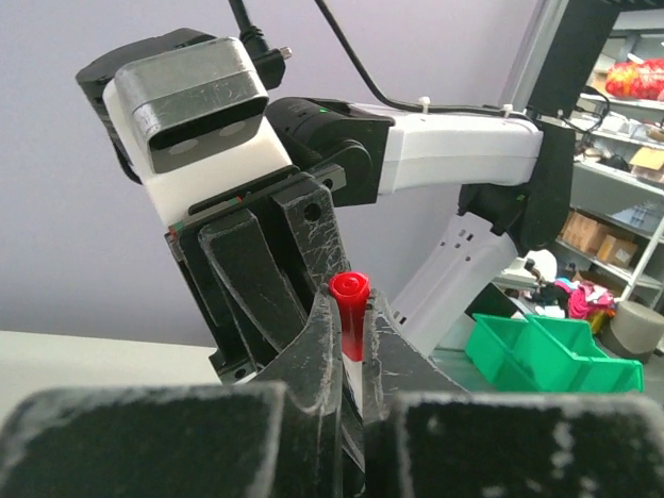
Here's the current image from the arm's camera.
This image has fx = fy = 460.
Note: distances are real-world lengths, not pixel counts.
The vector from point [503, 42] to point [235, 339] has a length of 635 millimetres.
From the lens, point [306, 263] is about 182 millimetres away.
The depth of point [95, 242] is 645 millimetres.
